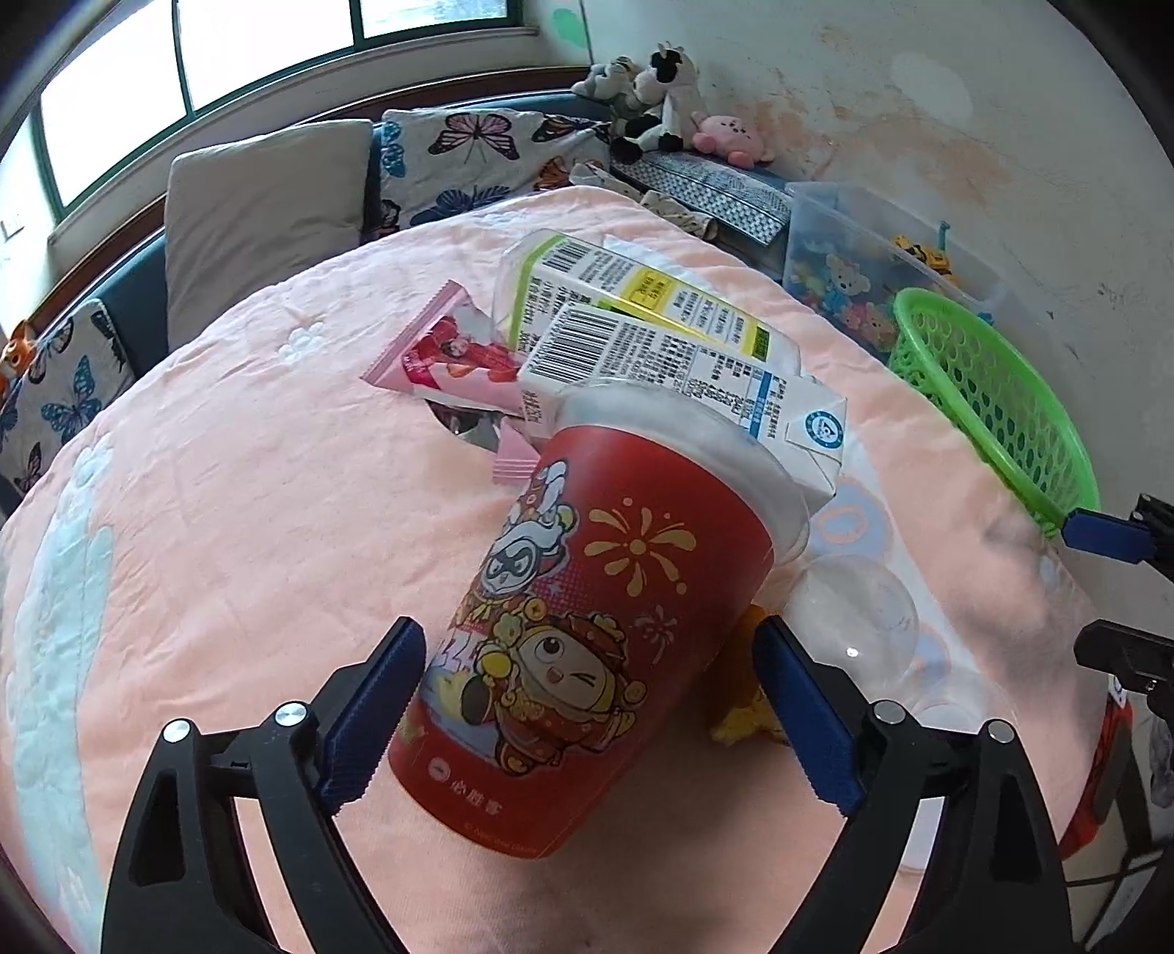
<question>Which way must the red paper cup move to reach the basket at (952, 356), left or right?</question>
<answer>right</answer>
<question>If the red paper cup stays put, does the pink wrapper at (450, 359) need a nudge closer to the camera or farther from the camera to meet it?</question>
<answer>closer</answer>
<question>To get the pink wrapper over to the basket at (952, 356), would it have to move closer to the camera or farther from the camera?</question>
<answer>farther</answer>
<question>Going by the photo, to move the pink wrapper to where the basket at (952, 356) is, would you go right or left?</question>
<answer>right</answer>
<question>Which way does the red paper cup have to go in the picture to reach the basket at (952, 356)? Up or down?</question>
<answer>up</answer>
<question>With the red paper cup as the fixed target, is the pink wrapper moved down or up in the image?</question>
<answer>down</answer>
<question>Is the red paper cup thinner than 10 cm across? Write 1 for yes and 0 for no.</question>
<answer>1</answer>
